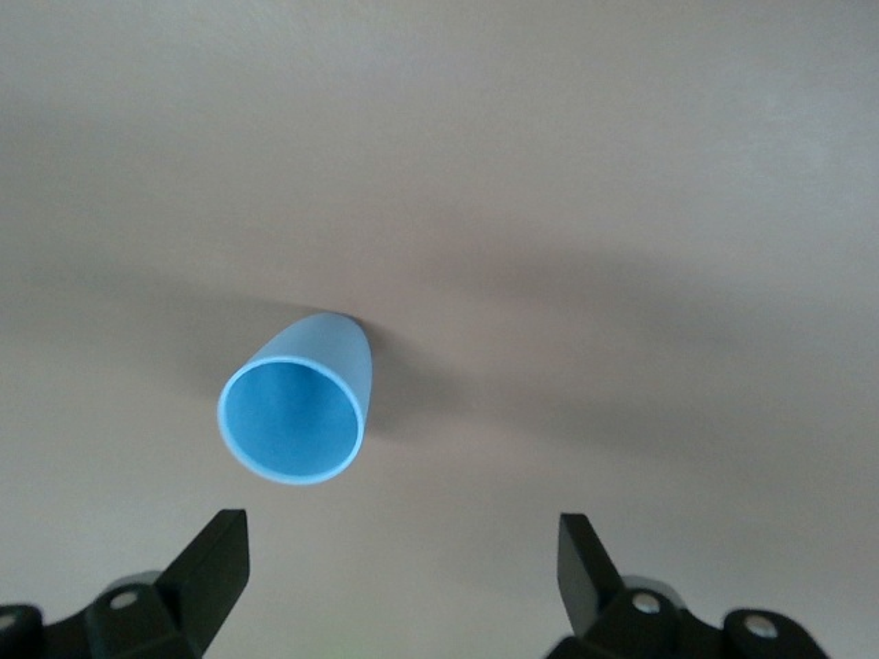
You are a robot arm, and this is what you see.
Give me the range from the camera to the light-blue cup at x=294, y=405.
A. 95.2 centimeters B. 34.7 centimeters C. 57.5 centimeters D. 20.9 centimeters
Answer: B.
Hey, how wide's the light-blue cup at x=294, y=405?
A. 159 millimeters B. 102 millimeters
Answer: B.
